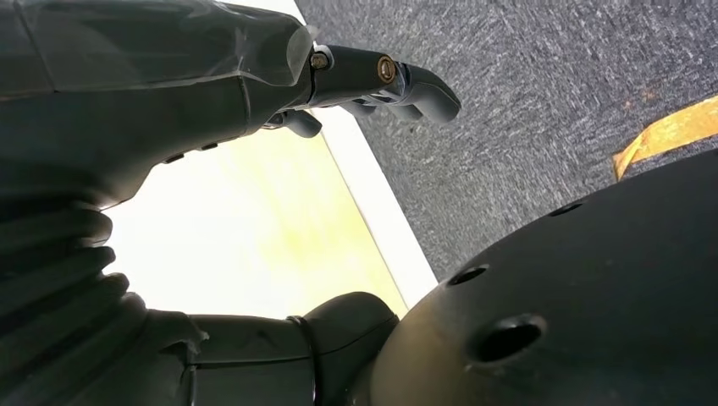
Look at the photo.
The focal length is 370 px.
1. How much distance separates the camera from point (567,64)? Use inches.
14.1 in
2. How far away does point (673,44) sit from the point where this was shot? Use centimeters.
29.2 cm
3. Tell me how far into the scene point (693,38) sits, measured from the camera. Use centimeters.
28.2 cm
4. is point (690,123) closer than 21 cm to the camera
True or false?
false
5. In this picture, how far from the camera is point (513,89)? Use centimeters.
41.3 cm
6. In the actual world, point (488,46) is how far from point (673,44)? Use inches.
6.8 in
